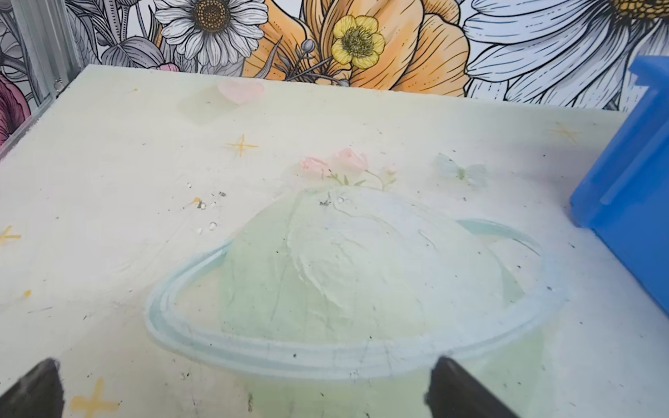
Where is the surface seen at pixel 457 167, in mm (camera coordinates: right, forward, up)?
(104, 365, 37)

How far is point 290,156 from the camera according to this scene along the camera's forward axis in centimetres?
33.3

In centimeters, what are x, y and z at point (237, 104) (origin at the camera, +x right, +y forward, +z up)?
(-10.2, 37.5, 10.4)

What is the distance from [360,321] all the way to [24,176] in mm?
274

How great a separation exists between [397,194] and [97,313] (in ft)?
0.771

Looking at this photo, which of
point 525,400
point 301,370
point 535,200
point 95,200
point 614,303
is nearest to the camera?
point 301,370

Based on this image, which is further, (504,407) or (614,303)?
(614,303)

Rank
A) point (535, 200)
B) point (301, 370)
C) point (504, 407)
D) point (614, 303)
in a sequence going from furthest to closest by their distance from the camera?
point (535, 200) → point (614, 303) → point (301, 370) → point (504, 407)

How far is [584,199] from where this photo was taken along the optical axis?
1.065 ft

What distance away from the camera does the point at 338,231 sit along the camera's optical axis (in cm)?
28.5

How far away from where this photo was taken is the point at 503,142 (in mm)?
403

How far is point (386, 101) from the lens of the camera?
16.67 inches

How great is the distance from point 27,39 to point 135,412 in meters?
0.400

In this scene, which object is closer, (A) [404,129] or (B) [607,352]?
(B) [607,352]

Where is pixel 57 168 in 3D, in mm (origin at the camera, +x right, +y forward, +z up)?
(-228, 267, 30)

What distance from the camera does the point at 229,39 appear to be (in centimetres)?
40.8

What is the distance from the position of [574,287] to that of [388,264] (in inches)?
4.70

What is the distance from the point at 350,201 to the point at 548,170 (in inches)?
7.43

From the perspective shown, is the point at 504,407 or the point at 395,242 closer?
the point at 504,407

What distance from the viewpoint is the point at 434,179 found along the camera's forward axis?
13.61 inches

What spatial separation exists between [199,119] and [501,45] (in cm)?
33.5

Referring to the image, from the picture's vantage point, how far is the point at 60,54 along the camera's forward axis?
369 mm

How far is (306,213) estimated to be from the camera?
291mm
